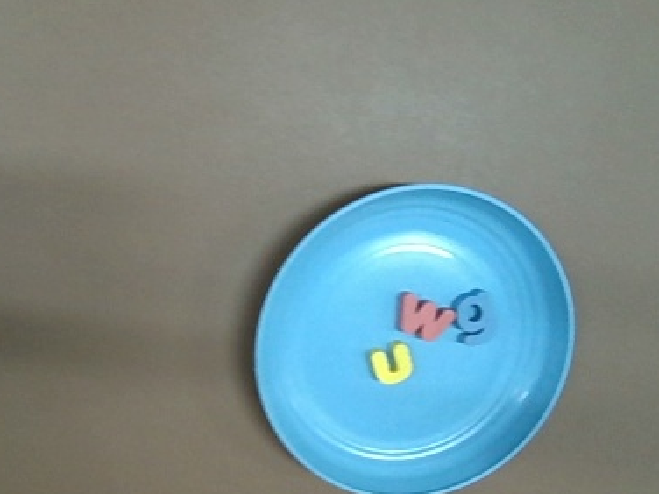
[request] i need the depth for pixel [204, 396]
(Unit: mm) No need to be exact. Just the number.
[reply] 406
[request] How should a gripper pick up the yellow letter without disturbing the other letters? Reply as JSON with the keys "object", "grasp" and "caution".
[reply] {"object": "yellow letter", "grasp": "come down from above and pinch it gently across its outer sides", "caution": "avoid bumping the red letter close by or pressing down on the dish"}
[request] Is it the case that the blue plate at [328, 417] is closer to the camera than pixel [51, 37]?
[reply] No
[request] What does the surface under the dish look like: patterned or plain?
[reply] Plain brownish, no clear pattern
[request] Give me the depth of pixel [593, 207]. (Unit: mm) No need to be exact. Just the number.
[reply] 441
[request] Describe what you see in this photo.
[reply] A round, shallow dish sits on a plain brownish surface, seen from above. Three small toy letters lie in it, one red, one yellow and one blue. The rest of the surface in view is empty.
